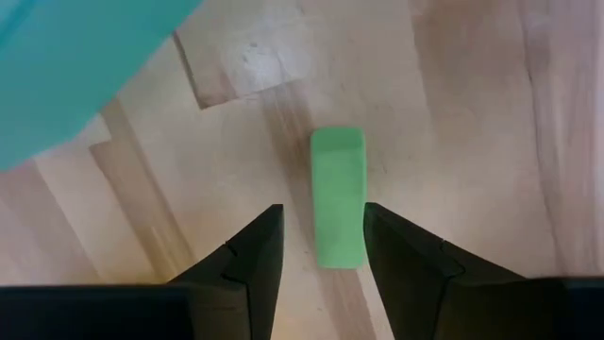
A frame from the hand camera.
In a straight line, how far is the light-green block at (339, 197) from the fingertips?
0.017 m away.
